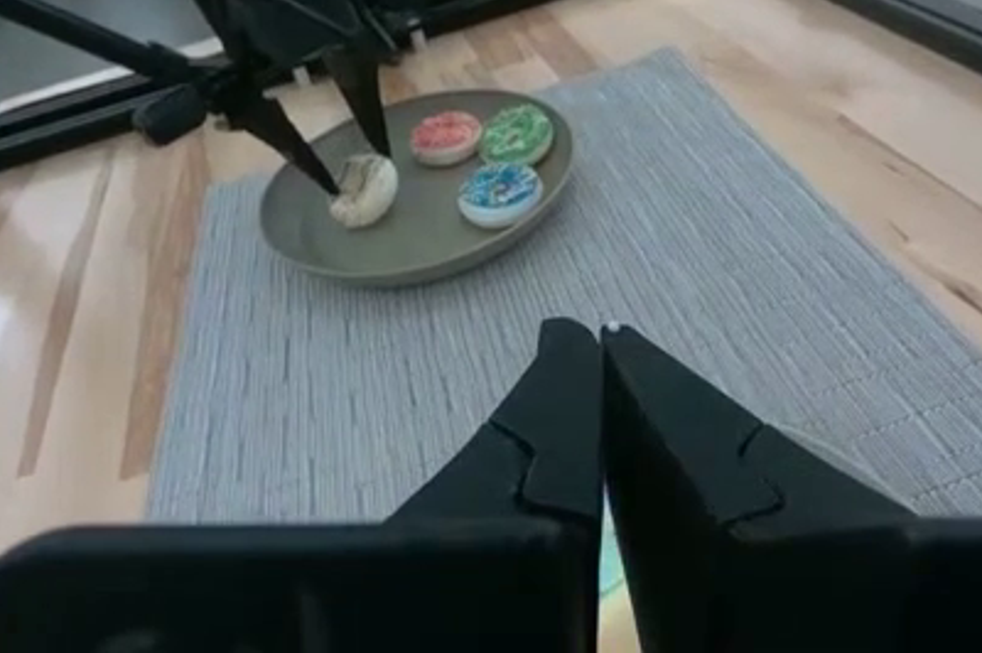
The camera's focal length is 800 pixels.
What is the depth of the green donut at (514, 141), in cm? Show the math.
Real span: about 4.7 cm
Opposite edges: (482, 133), (553, 133)
Span in pixels = 553 - 482 = 71 px
Depth = focal length * real span / span in pixels = 800 * 4.7 / 71 = 53.0 cm
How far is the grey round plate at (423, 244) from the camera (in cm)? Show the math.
Real span: about 19.0 cm
Opposite edges: (288, 258), (565, 120)
Span in pixels = sqrt((565 - 288)^2 + (258 - 120)^2) = 309 px
Depth = focal length * real span / span in pixels = 800 * 19.0 / 309 = 49.2 cm
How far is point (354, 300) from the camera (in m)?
0.435
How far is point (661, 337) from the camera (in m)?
0.373
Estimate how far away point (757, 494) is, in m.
0.062
